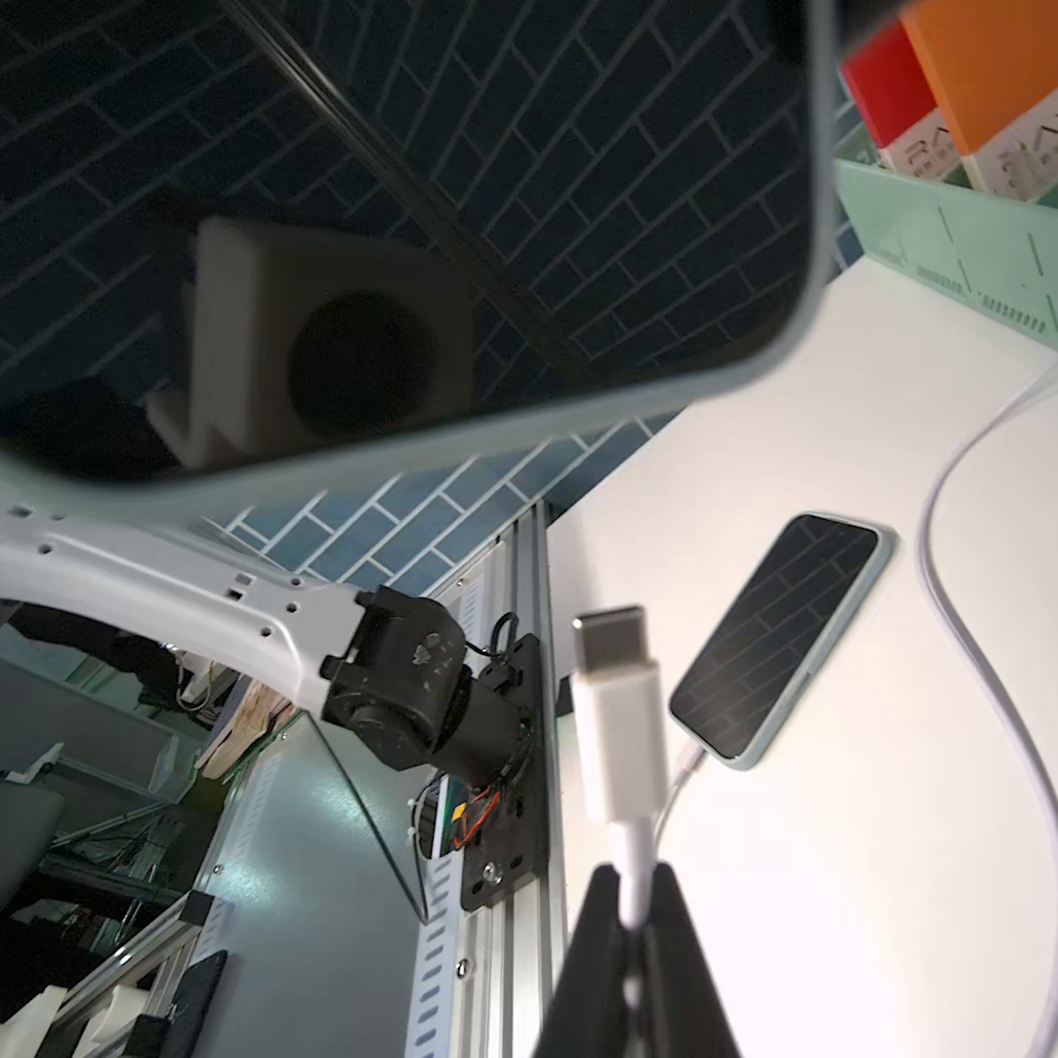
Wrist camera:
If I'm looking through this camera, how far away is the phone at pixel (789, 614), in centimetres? 33.9
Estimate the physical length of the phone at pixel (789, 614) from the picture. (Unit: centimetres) 14.8
